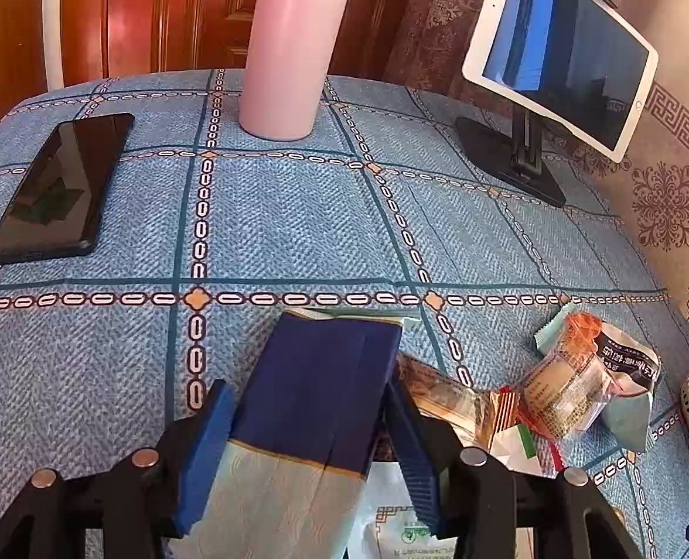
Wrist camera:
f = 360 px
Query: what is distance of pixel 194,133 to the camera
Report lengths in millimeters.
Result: approx. 254 mm
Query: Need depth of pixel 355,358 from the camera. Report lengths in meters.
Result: approx. 0.13 m
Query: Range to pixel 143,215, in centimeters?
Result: approx. 18 cm
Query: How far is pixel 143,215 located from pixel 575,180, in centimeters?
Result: approx. 54 cm
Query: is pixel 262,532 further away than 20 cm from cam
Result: nope
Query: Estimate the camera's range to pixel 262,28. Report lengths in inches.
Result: approx. 8 in
